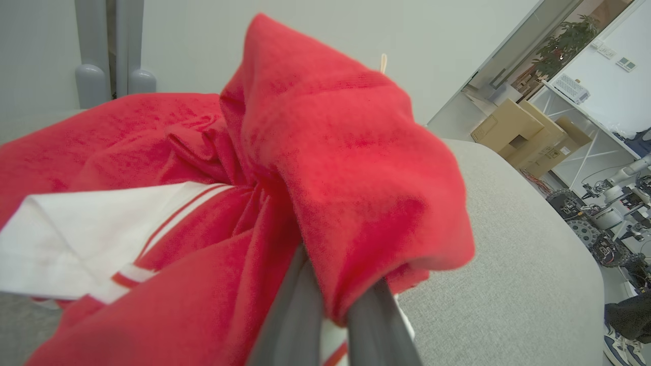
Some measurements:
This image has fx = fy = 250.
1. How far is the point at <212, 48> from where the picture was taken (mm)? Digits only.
450
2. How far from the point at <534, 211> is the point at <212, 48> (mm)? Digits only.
745
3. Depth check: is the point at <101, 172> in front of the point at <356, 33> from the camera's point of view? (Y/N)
Y
